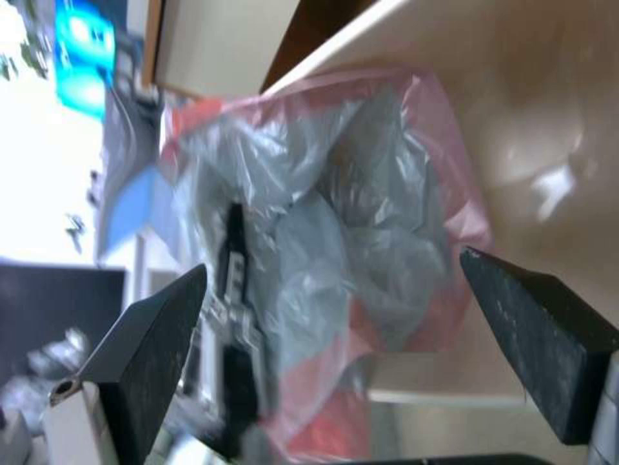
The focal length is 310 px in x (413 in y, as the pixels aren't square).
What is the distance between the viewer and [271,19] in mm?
424

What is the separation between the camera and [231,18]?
1.356 feet

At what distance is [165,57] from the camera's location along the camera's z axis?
437 millimetres

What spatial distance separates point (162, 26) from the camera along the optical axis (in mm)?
403

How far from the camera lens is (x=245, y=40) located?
17.37 inches

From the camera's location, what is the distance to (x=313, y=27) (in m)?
0.700

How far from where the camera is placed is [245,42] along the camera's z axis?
0.443 m
